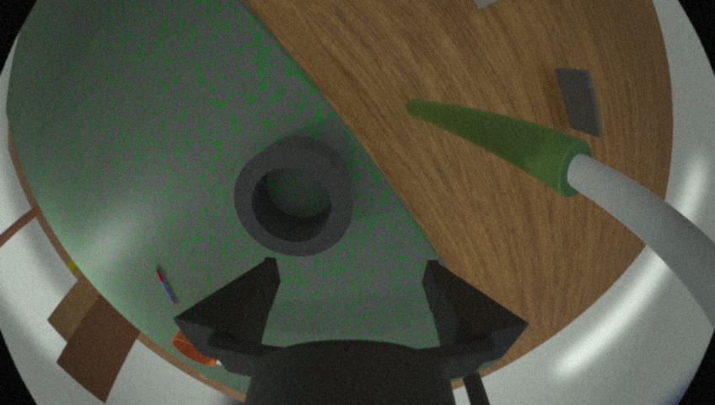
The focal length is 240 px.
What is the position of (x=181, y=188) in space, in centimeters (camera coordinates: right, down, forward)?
(-22.5, -1.8, 24.3)

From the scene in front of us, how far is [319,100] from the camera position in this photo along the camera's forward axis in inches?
8.30

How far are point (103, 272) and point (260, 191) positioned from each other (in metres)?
0.582

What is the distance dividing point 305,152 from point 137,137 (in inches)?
10.01

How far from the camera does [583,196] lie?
4.350 feet

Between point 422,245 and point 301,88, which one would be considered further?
point 422,245

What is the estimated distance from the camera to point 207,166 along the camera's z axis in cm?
23.3

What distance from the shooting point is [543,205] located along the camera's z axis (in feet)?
4.398

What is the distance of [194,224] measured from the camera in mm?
267

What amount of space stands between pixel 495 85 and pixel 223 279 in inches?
54.20

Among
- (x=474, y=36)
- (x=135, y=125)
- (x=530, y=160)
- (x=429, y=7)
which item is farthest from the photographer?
(x=474, y=36)

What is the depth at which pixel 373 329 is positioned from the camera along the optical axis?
1.228 feet

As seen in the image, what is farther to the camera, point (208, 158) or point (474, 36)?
point (474, 36)

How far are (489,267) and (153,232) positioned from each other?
6.274ft

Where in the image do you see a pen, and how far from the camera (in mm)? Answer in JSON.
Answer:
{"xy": [164, 285], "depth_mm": 317}

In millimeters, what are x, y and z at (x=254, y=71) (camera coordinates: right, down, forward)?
(-102, -129, 192)

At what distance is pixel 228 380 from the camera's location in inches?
20.96

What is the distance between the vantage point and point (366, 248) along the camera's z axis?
290 mm
